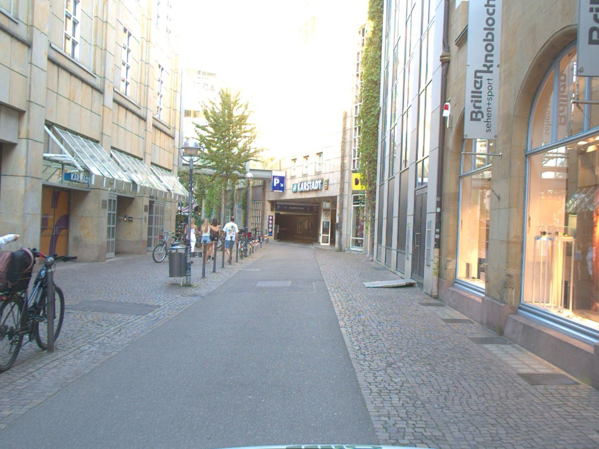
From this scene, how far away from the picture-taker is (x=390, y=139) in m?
22.3

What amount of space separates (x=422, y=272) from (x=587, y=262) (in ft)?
25.5

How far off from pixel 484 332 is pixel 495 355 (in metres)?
1.76

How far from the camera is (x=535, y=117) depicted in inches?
336

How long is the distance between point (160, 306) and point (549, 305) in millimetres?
6825

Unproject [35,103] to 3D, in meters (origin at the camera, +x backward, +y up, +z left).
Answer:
(-15.20, 2.91, 6.64)

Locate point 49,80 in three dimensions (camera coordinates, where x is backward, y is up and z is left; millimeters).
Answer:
(-16251, 3695, 6713)

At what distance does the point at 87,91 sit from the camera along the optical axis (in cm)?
1893

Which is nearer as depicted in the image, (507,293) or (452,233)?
(507,293)

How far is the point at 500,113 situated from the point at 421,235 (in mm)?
6147

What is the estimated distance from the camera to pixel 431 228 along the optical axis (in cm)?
1375

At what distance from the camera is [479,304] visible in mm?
10238

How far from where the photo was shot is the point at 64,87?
677 inches

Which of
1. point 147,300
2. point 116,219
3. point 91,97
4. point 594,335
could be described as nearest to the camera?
point 594,335

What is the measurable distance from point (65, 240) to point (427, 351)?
15.9 m

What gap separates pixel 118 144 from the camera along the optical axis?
22.1m

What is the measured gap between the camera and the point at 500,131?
9.27 meters

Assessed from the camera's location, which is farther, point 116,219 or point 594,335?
point 116,219

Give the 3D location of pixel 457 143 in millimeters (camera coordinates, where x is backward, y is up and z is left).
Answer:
(-12408, 1584, -3243)

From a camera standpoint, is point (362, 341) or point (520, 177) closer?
point (362, 341)

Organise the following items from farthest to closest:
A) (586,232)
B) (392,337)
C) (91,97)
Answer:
(91,97) → (392,337) → (586,232)

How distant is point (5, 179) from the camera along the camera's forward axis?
1507 centimetres

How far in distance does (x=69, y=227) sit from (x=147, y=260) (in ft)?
10.9
